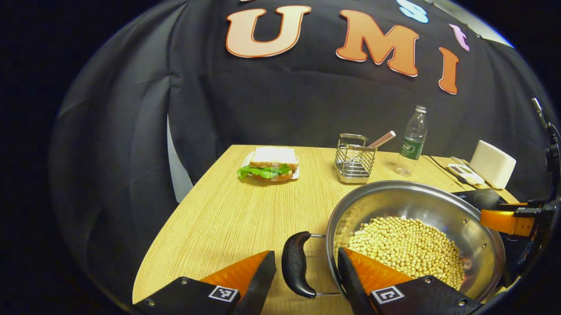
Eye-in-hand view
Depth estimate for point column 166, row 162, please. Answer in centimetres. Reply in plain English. Relative to the camera, point column 166, row 162 sits at a depth of 55.4 cm.
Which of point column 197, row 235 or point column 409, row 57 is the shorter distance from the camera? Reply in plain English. In this photo, of point column 197, row 235 and point column 409, row 57, the one closer to the camera is point column 197, row 235.
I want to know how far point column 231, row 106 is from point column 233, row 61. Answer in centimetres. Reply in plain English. Taking depth into account, point column 231, row 106 and point column 233, row 61 are 20.5 cm apart.
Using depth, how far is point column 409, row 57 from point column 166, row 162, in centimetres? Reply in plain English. Point column 409, row 57 and point column 166, row 162 sit about 107.0 cm from each other.
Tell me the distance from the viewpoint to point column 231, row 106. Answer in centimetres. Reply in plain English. The depth of point column 231, row 106 is 63.4 cm.
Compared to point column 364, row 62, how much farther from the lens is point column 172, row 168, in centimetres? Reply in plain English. The distance from the camera to point column 172, row 168 minus the distance to point column 364, row 62 comes out to 10.6 cm.
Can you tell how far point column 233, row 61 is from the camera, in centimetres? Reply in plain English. Point column 233, row 61 appears at a camera distance of 53.9 cm.
